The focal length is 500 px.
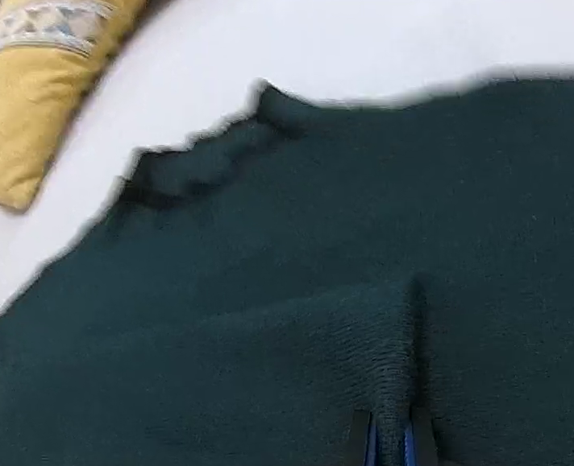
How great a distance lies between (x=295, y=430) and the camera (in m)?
0.144

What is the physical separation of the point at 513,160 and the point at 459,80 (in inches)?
2.69

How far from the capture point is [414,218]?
0.165 m

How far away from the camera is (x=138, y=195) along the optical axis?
27.1 centimetres

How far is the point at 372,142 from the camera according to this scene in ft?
0.660

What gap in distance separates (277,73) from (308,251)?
158mm

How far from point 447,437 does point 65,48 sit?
0.560 meters

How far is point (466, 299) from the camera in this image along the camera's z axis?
0.446ft

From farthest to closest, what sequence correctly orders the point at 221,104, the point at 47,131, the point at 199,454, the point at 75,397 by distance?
the point at 47,131
the point at 221,104
the point at 75,397
the point at 199,454

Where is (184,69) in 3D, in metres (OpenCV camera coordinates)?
(-0.087, -0.133, 0.390)

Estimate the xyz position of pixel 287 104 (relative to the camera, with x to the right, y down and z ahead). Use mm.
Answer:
(-1, -63, 242)

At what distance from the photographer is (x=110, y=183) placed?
0.344 meters

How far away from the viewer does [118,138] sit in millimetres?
385

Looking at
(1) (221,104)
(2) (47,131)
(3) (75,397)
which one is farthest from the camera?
(2) (47,131)

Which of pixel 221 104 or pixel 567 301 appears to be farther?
pixel 221 104

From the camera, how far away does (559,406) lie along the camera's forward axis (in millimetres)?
108

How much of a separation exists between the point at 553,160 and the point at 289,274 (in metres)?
0.100

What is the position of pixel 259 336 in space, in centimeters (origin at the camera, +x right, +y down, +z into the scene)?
(-1.0, 3.4, 16.8)

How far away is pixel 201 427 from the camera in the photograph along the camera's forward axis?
0.164m

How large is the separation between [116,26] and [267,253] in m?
0.489

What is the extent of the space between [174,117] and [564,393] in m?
0.304

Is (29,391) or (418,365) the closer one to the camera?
(418,365)
